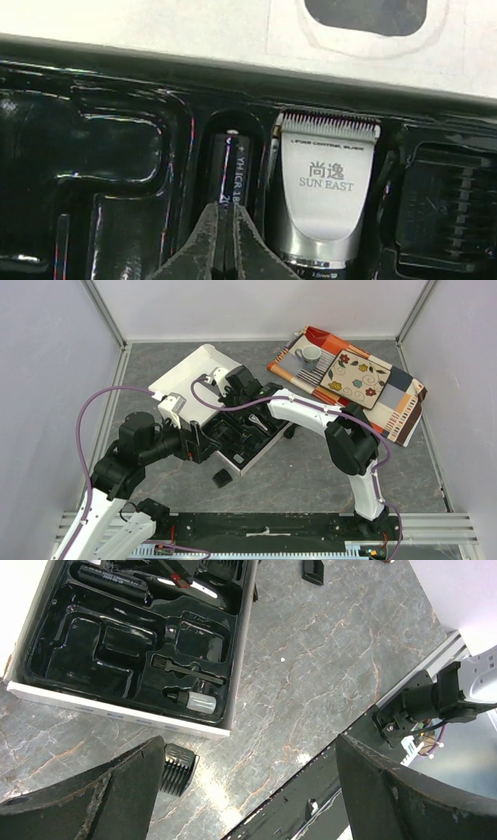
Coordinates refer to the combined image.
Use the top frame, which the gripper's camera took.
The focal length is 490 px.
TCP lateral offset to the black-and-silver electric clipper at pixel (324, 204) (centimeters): 3.8 right
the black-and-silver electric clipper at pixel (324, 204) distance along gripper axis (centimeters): 2.5
